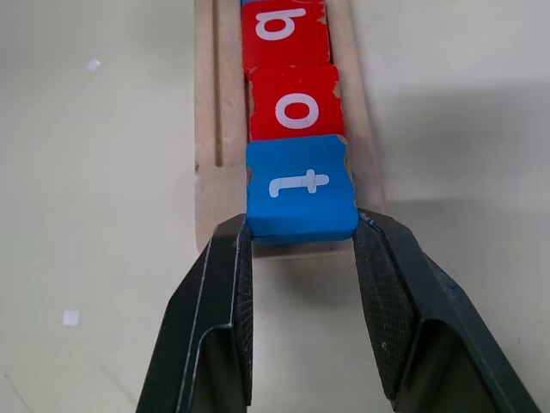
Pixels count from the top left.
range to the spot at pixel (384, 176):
119 mm
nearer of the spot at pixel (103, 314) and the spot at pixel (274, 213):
The spot at pixel (274, 213)
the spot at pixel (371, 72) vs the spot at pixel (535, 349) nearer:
The spot at pixel (535, 349)
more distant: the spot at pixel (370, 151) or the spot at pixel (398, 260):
The spot at pixel (370, 151)
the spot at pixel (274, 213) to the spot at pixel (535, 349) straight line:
92 mm
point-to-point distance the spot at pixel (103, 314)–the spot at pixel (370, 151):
110 mm
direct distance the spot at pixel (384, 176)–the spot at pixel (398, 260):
57 mm
